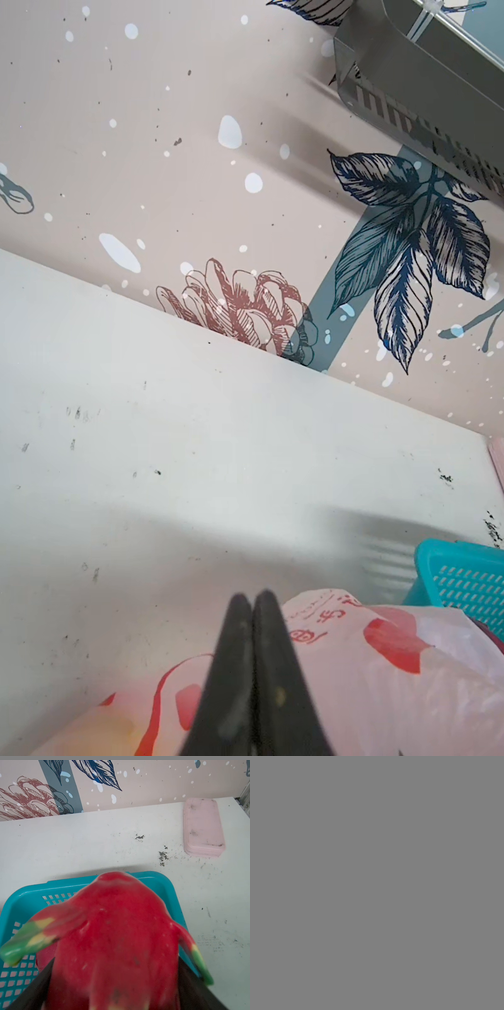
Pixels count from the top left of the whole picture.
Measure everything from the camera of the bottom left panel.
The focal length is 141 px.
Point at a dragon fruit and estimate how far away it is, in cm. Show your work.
Position in the image: (112, 924)
Edge pixels: (48, 993), (172, 919)
Apparent size = sqrt((172 - 48)**2 + (993 - 919)**2) = 144 px
Real size ~ 7.4 cm
Distance from the camera = focal length * real size / apparent size = 141 * 7.4 / 144 = 7.2 cm
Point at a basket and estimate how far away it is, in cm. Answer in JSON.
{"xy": [21, 898], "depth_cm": 22.9}
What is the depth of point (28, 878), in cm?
37.1
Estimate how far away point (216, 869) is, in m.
0.342
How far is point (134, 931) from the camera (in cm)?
7.0
